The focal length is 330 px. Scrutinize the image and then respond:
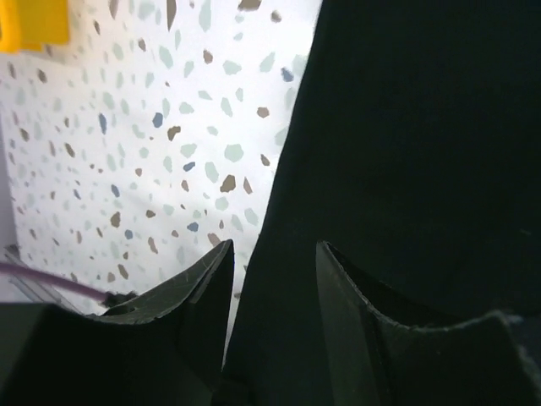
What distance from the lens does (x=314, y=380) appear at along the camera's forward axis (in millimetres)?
279

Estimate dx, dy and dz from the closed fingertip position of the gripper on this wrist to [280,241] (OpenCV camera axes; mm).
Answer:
(4, 8, 109)

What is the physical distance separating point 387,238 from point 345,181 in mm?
45

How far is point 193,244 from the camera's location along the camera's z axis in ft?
1.062

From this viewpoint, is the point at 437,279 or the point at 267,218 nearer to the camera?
the point at 437,279

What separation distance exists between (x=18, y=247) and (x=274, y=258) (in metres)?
0.556

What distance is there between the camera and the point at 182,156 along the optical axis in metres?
0.300

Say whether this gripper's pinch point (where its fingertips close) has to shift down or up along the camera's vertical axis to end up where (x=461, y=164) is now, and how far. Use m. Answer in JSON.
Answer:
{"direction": "up", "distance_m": 0.042}

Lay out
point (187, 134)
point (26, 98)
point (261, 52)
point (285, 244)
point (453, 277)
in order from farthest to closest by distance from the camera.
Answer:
point (26, 98) > point (187, 134) > point (285, 244) > point (261, 52) > point (453, 277)

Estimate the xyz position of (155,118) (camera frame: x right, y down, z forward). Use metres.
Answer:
(-0.112, -0.083, 0.306)

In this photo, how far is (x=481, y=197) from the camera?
177 mm

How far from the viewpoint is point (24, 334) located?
3.2cm

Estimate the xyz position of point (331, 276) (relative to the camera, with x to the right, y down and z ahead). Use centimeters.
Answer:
(1.7, 2.2, 10.7)

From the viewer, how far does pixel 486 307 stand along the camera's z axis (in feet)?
0.624

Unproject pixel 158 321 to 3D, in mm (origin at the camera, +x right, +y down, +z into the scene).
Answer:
(-21, 20, 59)

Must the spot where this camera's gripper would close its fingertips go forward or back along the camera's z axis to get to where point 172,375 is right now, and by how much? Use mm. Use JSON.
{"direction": "back", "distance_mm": 85}

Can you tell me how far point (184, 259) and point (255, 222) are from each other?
105 mm

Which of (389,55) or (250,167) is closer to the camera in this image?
(389,55)

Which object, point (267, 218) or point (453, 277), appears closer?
point (453, 277)

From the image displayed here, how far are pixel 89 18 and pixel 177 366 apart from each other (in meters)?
0.371

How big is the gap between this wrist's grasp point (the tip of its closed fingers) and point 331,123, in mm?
102

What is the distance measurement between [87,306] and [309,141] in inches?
17.35

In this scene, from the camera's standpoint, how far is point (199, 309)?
0.085 metres

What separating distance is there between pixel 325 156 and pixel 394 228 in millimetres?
64

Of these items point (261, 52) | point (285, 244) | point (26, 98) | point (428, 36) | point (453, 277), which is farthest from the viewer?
point (26, 98)

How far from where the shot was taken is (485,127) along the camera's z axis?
168 mm

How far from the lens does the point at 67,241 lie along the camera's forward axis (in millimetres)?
465
